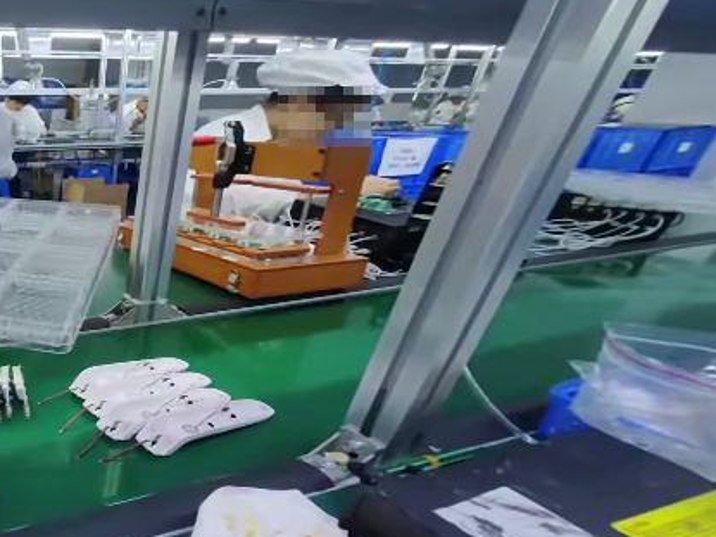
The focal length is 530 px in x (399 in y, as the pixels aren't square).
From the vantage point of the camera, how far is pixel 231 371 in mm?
1076

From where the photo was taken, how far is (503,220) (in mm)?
417

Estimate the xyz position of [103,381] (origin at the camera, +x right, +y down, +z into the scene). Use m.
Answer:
(-0.219, 0.152, 0.512)

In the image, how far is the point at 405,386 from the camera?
47.4 cm

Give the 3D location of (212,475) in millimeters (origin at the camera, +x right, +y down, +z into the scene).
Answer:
(-94, 220, 441)

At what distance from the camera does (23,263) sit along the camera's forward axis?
584 millimetres

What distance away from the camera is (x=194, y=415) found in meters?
0.500

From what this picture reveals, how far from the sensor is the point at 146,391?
515mm

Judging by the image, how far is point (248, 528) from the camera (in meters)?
0.364

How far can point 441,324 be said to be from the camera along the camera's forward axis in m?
0.449

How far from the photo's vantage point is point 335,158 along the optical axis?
0.882m

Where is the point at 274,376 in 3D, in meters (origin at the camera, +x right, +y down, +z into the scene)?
(-0.124, 0.269, 1.111)
